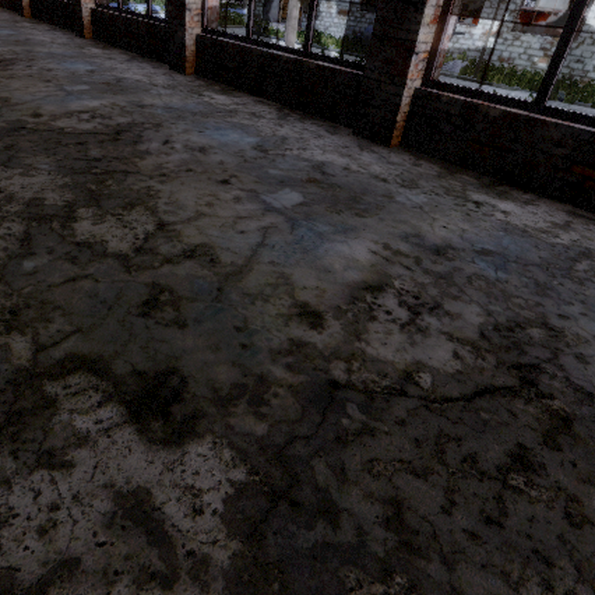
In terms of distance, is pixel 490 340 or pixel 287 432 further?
pixel 490 340

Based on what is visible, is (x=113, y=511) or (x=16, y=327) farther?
(x=16, y=327)

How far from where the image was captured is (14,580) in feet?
4.42

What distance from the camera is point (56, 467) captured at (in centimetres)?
164

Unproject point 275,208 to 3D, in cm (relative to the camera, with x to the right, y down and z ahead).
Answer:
(-19, -75, 366)

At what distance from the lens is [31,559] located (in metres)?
1.40

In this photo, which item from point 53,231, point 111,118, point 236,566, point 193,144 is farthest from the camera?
point 111,118

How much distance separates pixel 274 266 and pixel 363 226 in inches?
39.6

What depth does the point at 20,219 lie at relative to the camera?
9.69 ft

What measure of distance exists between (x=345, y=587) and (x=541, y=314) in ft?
6.96

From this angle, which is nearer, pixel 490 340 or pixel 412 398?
pixel 412 398

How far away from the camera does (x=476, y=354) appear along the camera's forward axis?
2551 millimetres

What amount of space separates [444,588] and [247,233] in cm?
233

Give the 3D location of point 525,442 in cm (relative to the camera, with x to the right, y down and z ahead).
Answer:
(97, 61, 212)

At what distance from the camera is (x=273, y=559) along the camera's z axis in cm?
154

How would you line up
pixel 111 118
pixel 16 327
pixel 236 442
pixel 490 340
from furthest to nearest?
pixel 111 118 → pixel 490 340 → pixel 16 327 → pixel 236 442

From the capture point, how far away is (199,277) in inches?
107

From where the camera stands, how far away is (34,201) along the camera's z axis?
319 centimetres

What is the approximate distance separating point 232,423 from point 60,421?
0.70 meters

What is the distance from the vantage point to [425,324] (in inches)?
106

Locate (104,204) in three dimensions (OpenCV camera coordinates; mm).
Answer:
(-1521, -731, 3307)

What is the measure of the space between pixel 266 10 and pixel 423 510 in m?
34.9

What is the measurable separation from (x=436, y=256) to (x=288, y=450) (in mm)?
2052
